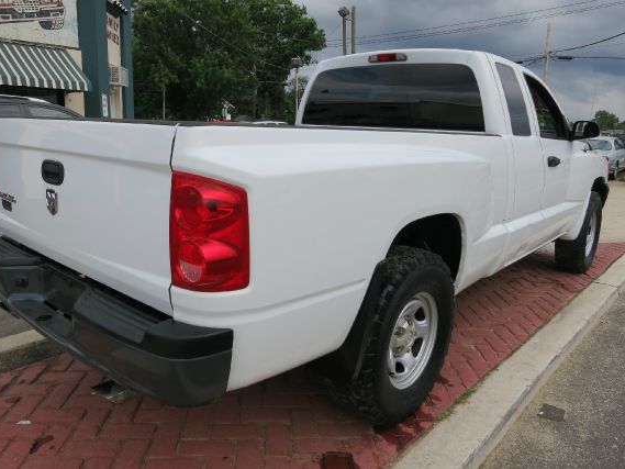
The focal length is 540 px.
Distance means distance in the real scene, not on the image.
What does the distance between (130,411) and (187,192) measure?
1558 millimetres

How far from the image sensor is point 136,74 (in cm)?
3295

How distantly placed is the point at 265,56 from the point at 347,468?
140 feet

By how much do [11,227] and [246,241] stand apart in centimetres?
170

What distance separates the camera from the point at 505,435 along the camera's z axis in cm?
281

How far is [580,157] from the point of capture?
4840mm

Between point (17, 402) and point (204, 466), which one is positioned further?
point (17, 402)

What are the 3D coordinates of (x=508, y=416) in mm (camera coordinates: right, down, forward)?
(1016, 948, 2831)

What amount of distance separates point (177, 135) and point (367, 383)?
134 cm

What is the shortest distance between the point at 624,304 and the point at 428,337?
9.97 feet

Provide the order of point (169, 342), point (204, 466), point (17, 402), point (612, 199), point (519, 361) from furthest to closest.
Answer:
point (612, 199)
point (519, 361)
point (17, 402)
point (204, 466)
point (169, 342)

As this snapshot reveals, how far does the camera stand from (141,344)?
1789mm

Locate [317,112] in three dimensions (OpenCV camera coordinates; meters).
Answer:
(0.04, -0.96, 4.30)

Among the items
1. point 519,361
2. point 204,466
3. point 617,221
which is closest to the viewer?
point 204,466

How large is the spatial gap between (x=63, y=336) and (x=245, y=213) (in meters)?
1.04

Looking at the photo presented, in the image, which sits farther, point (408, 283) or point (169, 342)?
point (408, 283)

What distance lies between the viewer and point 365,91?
3957 mm

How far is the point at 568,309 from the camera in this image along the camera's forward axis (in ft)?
14.7

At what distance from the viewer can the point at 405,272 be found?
7.90ft

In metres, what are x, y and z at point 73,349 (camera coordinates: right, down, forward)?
(-0.94, 0.45, 2.13)

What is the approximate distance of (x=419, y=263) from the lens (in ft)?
8.20

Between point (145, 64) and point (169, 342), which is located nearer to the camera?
point (169, 342)

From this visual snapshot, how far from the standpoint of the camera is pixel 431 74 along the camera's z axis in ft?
12.0
